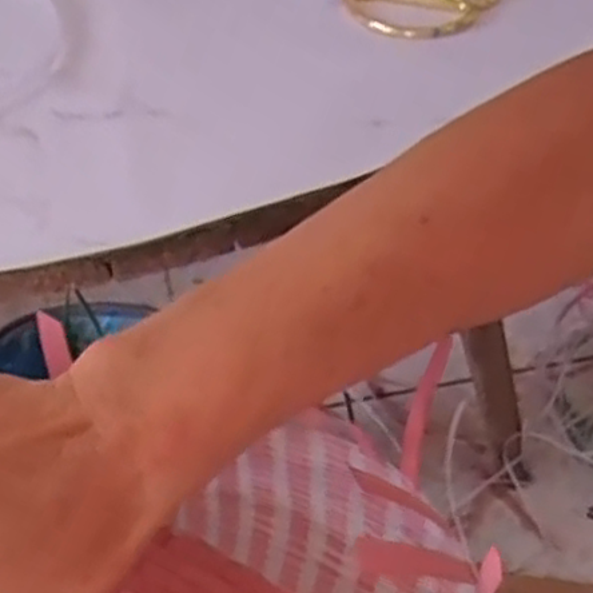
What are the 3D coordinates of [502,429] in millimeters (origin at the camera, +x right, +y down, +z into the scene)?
(224, 144, 945)

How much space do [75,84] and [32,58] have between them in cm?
4.5

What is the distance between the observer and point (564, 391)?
103.8cm

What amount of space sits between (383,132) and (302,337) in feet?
0.851

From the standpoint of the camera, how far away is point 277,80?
0.526 metres

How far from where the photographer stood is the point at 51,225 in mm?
448

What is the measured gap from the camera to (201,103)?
52.3 centimetres

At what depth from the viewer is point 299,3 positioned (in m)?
0.594

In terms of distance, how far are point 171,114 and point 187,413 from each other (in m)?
0.319

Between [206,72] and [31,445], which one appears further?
[206,72]

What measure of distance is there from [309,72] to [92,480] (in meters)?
0.362

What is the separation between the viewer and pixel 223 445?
0.751ft

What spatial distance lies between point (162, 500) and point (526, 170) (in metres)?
0.137

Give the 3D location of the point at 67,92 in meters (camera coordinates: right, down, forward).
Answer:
(-0.134, -0.119, 0.540)

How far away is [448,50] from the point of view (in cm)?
52.5

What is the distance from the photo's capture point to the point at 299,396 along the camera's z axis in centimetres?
23.6

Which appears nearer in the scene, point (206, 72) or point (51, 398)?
point (51, 398)

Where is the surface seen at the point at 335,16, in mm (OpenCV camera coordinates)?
(26, -177, 572)

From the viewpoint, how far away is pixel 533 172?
256 mm

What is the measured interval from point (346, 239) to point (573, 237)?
0.237 ft
